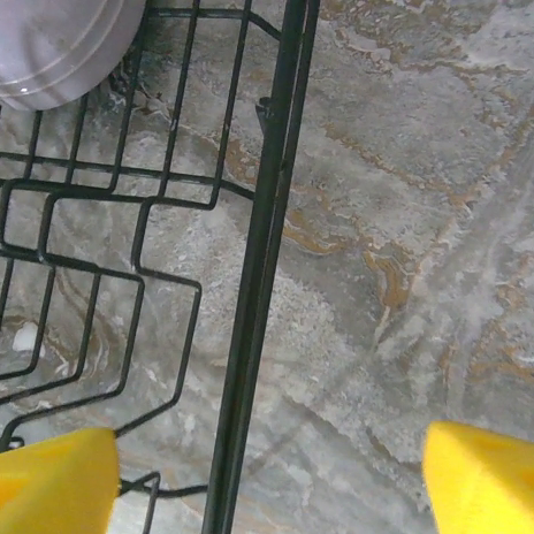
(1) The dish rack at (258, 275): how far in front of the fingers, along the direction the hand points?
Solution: About 27mm
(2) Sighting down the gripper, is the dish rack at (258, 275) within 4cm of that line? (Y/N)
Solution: Y
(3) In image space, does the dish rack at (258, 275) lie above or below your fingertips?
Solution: Above
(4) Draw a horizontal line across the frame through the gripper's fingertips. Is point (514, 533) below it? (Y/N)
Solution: Y
